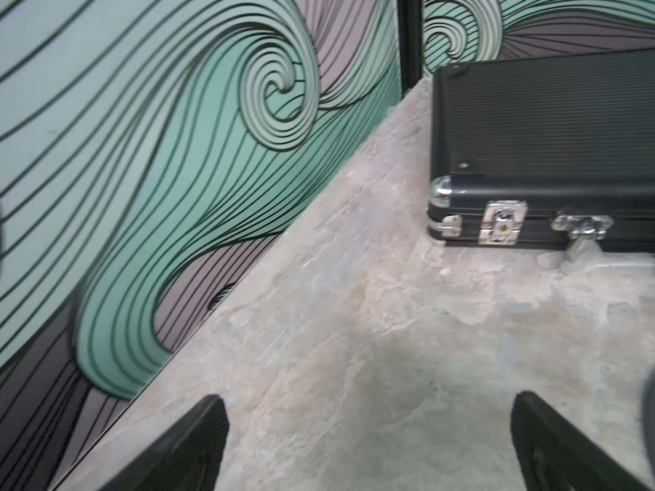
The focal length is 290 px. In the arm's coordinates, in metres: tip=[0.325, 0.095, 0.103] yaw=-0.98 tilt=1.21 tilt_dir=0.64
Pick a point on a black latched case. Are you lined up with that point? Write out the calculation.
Black latched case: at (609, 130)
Going straight down, the gripper lands at: (391, 451)
Error right in the picture ≈ 0.182 m
Error up in the picture ≈ 0.178 m
Picture right, in the arm's axes = (cos(yaw), sin(yaw)) = (cos(-0.98), sin(-0.98)) = (0.557, -0.830)
Picture up, in the arm's axes = (-sin(yaw), cos(yaw)) = (0.830, 0.557)
Move = error right × picture right + error up × picture up = 0.182 × (0.557, -0.830) + 0.178 × (0.830, 0.557) = (0.249, -0.052) m
Target = tip + move = (0.325, 0.095) + (0.249, -0.052) = (0.574, 0.043) m
Distance to move = √(0.249² + (-0.052)²) = 0.254 m
Lined up (within 0.02 m)? 0.254 ≥ 0.02, so no
